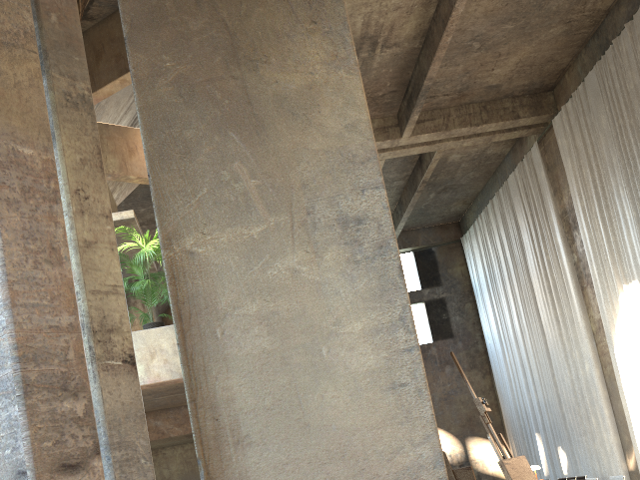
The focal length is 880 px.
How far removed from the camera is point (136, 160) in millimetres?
10864

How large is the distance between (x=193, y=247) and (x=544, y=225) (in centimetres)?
1835

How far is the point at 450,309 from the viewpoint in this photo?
93.8 feet

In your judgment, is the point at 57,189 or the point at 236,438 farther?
the point at 236,438

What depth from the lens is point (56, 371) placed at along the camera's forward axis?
3235 millimetres

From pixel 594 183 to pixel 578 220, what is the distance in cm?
122

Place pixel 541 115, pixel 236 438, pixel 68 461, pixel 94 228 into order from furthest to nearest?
pixel 541 115, pixel 94 228, pixel 236 438, pixel 68 461

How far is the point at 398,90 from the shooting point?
61.7 ft

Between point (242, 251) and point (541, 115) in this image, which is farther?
point (541, 115)

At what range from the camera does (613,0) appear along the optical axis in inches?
671

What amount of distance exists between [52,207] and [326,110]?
4.81 feet

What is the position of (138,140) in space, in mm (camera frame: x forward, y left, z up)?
(10992, 2233, 1209)

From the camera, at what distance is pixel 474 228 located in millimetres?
27046

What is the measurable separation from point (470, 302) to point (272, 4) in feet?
82.0

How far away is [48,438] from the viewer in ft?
10.2

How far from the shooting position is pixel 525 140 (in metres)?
22.5

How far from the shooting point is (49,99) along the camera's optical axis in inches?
214

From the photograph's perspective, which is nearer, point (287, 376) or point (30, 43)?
point (30, 43)

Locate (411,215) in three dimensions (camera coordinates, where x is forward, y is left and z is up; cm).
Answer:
(2744, -283, 74)

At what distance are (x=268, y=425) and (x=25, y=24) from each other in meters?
1.97

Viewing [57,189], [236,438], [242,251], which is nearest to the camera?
[57,189]

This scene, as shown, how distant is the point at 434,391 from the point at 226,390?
24.5 meters

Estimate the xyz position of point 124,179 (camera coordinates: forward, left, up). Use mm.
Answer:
(10766, 2369, 725)
